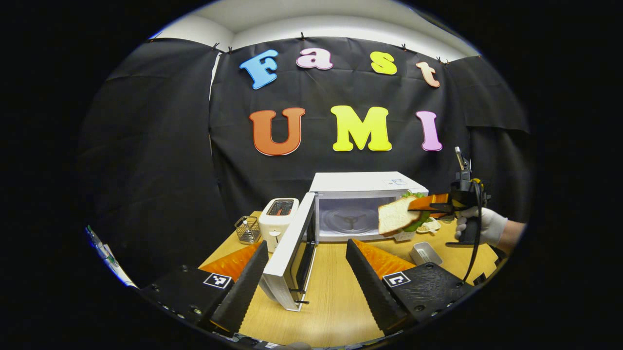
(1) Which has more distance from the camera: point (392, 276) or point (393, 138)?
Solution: Point (393, 138).
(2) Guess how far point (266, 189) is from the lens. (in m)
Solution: 0.821 metres.
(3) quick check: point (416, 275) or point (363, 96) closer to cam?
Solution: Point (416, 275).
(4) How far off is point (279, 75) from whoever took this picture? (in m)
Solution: 0.698 metres.
